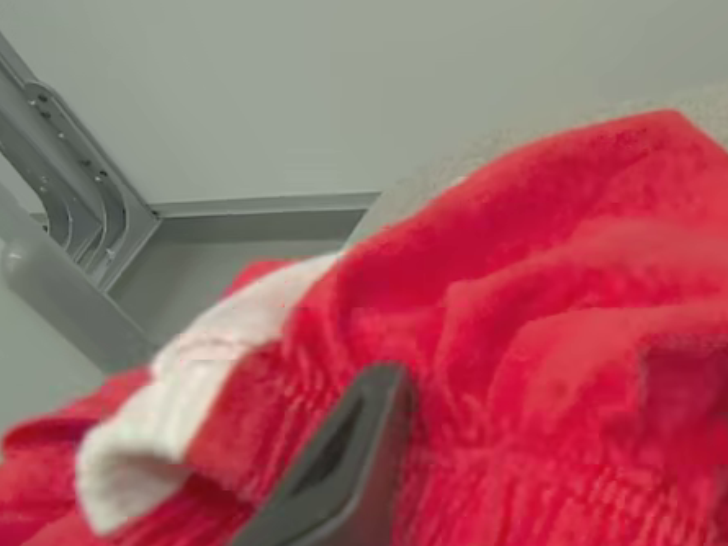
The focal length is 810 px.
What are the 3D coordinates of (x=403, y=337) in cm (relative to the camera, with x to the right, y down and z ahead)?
(0.6, 1.0, 12.1)

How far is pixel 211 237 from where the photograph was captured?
0.943m

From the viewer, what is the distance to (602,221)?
141 millimetres

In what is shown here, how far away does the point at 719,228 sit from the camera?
13.9 cm

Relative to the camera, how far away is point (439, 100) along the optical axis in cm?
68.6

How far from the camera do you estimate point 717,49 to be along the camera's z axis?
1.811ft

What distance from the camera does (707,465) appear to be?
9.4 cm

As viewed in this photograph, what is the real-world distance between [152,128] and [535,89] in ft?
1.294

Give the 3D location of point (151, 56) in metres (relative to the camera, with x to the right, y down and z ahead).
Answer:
(-0.181, -0.189, 0.781)

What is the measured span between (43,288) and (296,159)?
0.881 feet

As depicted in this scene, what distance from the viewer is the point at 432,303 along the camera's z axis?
13.2 cm

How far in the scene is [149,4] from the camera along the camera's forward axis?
737 mm

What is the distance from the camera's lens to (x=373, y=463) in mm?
87

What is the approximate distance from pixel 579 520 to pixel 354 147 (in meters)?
0.688

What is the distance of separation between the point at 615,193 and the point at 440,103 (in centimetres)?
55.5

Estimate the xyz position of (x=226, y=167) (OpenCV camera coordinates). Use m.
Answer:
(-0.130, -0.102, 0.853)
